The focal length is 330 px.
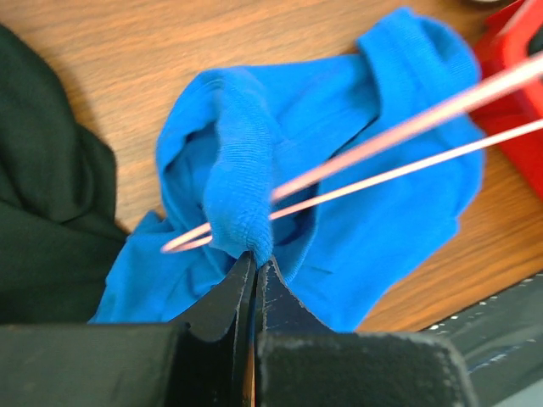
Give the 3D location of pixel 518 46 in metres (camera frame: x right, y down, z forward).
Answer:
(0.157, -0.104, 0.212)

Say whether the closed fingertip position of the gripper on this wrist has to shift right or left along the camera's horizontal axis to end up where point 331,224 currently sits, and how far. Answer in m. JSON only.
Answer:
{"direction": "right", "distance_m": 0.049}

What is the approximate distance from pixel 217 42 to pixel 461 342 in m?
0.351

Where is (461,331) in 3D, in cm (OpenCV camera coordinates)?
(18.2, 12.4, 32.2)

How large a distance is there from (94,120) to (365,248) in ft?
0.739

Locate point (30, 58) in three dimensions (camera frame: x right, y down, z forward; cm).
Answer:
(-14.8, -8.9, 19.7)

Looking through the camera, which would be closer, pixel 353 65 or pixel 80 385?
pixel 80 385

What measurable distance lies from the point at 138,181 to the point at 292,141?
0.384 ft

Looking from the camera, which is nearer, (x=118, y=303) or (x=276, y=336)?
(x=276, y=336)

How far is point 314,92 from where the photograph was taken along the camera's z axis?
0.235m

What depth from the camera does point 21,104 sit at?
0.198m

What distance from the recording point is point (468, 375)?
0.327 m

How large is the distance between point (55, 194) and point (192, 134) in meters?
0.095

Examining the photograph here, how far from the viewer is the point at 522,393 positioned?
0.343 metres

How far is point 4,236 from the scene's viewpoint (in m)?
0.198

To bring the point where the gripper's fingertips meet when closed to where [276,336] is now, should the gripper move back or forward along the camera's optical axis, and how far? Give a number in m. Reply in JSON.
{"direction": "back", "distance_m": 0.115}

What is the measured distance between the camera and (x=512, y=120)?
0.260m

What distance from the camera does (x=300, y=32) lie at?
0.259 metres

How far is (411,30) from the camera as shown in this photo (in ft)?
0.747

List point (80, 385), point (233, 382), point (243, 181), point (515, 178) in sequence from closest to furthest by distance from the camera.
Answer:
point (80, 385), point (233, 382), point (243, 181), point (515, 178)

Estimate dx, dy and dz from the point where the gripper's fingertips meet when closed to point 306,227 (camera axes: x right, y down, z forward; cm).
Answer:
(2.8, -1.0, 7.0)

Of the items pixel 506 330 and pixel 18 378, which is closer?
pixel 18 378

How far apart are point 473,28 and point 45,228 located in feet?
1.226

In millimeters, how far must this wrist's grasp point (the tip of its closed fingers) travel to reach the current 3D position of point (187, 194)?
101

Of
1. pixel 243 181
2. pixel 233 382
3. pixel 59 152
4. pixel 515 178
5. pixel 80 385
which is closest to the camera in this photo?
pixel 80 385

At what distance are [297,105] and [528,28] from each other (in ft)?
0.512

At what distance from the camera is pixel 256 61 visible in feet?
0.831
